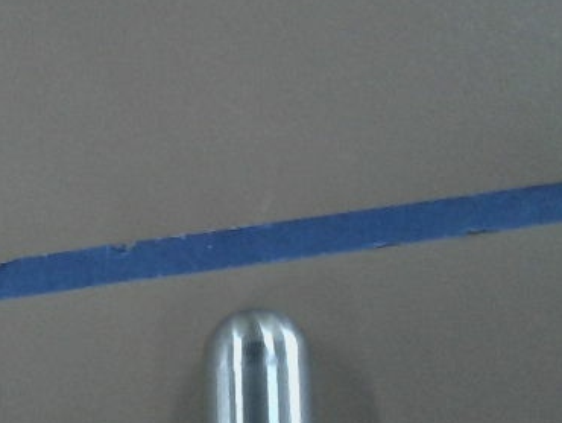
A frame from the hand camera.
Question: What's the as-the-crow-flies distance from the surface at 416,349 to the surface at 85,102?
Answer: 10.4 cm

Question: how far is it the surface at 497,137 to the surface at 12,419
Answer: 13.9 cm

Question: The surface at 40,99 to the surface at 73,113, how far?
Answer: 1.0 cm

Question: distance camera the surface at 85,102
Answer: 18.3 cm

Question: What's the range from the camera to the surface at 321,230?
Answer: 17.7 cm

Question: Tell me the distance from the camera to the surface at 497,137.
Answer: 18.4 cm

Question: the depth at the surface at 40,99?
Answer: 18.3 cm

